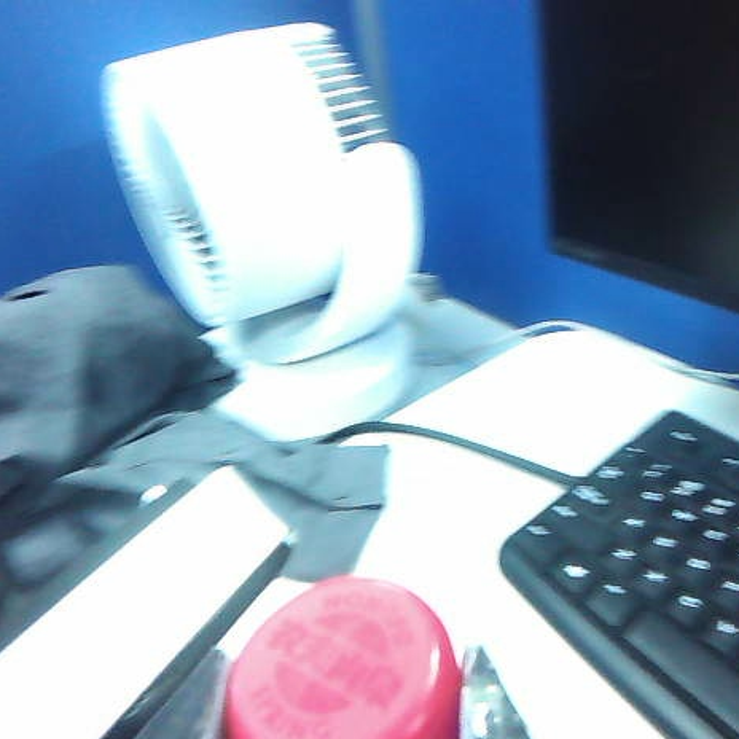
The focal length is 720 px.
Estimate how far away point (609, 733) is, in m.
0.313
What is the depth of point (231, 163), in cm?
44.5
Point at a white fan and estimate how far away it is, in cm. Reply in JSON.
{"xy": [279, 209], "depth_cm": 46.6}
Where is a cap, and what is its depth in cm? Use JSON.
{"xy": [344, 690], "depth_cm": 8.5}
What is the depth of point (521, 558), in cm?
37.4
